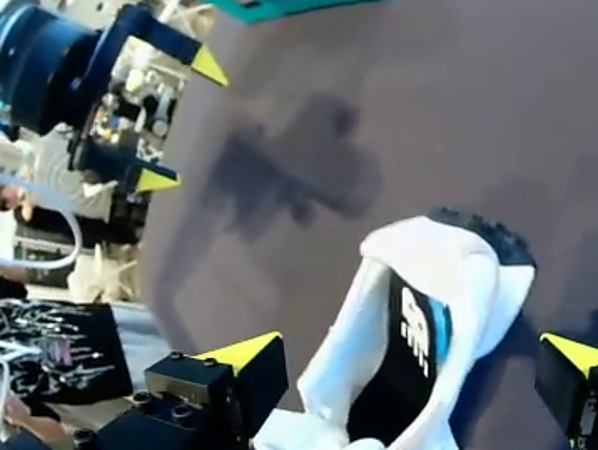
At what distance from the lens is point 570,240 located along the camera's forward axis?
18.5 centimetres

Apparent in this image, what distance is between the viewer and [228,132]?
1.837 ft

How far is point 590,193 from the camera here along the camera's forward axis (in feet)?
0.577

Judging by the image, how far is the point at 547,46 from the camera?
0.204m

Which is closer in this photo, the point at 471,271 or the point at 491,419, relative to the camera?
the point at 471,271

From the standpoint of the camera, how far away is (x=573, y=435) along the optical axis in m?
0.059

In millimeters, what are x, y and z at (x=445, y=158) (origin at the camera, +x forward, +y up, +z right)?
(267, 56, 118)

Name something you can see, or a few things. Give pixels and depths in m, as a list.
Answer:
- shoe (406,372): 0.220 m

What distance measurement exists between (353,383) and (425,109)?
0.238 meters

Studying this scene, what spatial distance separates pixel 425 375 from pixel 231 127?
472 mm

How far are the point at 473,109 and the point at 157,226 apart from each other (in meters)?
0.720

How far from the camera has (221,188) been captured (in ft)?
1.795

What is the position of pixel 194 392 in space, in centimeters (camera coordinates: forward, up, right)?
(7.9, -4.0, -2.9)

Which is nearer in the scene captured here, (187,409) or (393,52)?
(187,409)

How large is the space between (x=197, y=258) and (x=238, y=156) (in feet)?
0.622

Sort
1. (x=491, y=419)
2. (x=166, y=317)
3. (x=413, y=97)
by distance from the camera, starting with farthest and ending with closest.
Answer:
(x=166, y=317)
(x=413, y=97)
(x=491, y=419)

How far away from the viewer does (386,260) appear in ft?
0.531

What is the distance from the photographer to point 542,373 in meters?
0.086
